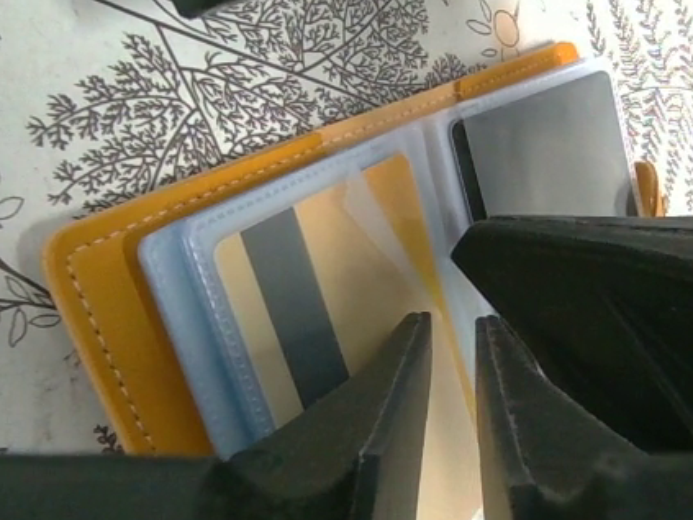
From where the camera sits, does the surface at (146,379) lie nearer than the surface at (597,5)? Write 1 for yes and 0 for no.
1
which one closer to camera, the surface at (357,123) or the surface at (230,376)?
surface at (230,376)
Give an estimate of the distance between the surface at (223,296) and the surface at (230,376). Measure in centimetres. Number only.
1.4
